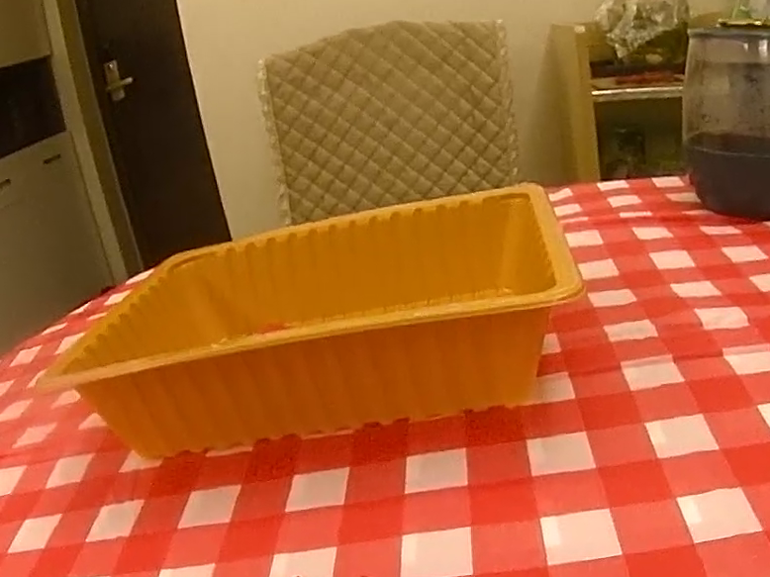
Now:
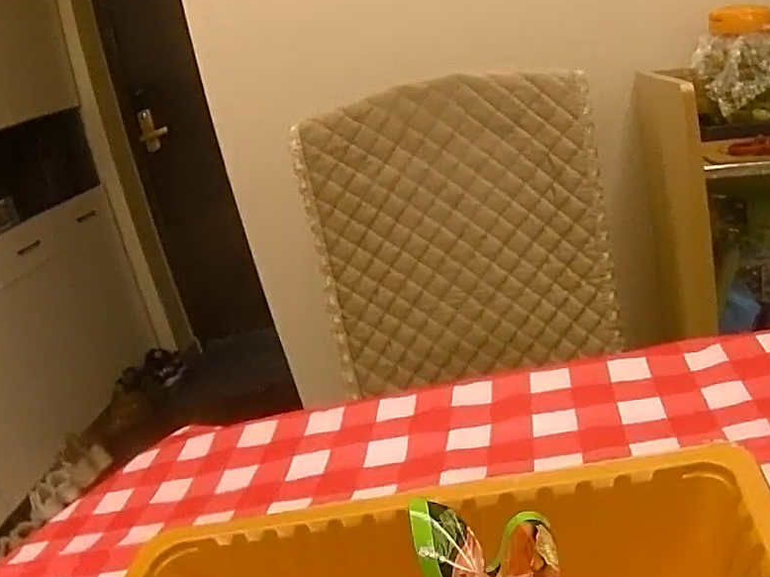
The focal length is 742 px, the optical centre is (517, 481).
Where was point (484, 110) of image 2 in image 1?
[418, 50]
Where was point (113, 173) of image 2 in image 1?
[79, 120]
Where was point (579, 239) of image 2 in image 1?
[493, 156]
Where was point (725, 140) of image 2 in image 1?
[617, 75]
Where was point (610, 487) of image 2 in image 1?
[457, 207]
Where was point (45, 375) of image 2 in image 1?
[9, 304]
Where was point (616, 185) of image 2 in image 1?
[531, 119]
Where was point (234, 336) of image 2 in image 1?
hidden
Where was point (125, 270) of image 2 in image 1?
[85, 212]
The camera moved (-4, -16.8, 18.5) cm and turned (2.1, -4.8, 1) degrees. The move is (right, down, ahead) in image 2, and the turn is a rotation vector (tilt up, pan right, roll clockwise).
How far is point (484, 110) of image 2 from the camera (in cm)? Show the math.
Same point in image 1: (418, 50)
Lens distortion: too large to triangulate
Depth by eye ≈ 95.8 cm
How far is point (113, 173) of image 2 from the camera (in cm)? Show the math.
Same point in image 1: (79, 120)
Lens distortion: too large to triangulate
Depth by eye ≈ 254.2 cm
